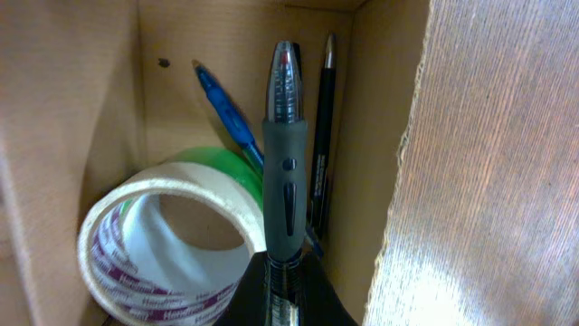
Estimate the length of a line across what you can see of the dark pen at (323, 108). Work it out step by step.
Real span ≈ 13.3 cm
Edges: (316, 232), (328, 36)
Span in pixels = sqrt((328 - 316)^2 + (232 - 36)^2) = 196 px
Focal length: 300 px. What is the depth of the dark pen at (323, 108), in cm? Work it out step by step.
Depth = focal length * real span / span in pixels = 300 * 13.3 / 196 = 20.4 cm
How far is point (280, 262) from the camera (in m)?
0.085
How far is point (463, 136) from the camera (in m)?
0.200
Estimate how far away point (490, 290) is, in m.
0.241
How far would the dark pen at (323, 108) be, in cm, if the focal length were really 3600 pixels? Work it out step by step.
Depth = focal length * real span / span in pixels = 3600 * 13.3 / 196 = 244.3 cm
